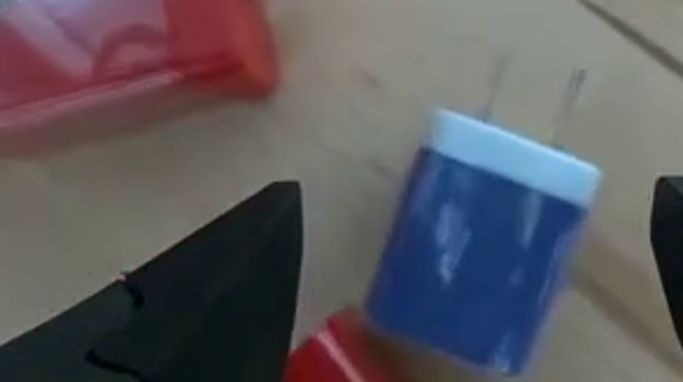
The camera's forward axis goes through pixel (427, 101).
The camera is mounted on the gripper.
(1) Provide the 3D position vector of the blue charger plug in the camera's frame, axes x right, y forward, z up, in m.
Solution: (0.011, 0.124, -0.016)
